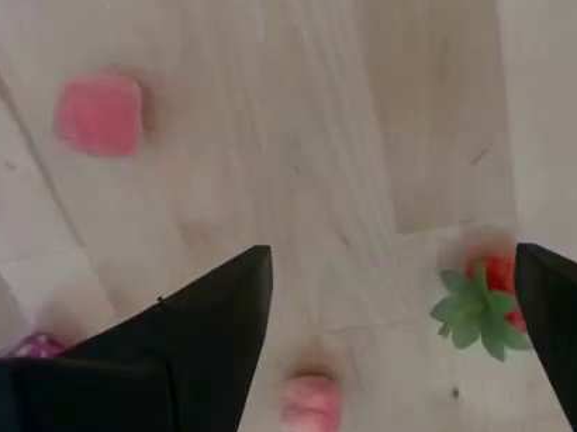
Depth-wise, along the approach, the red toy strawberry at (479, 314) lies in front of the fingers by 0.069m.
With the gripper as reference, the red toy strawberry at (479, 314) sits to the right.
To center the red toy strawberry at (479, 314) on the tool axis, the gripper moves 0.046m to the right and 0.066m down.
